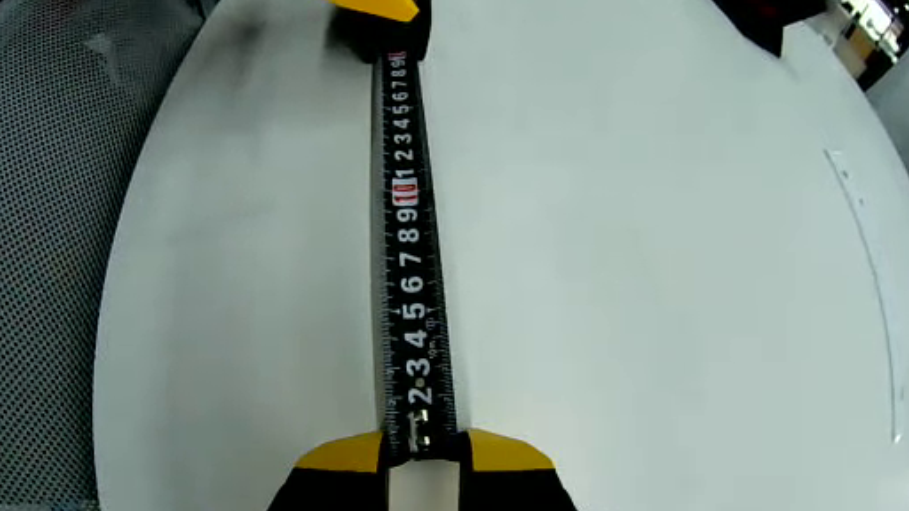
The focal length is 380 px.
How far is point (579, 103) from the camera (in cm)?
19.2
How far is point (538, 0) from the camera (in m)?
0.24
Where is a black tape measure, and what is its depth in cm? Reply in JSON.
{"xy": [418, 423], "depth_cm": 10.7}
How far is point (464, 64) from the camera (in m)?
0.20
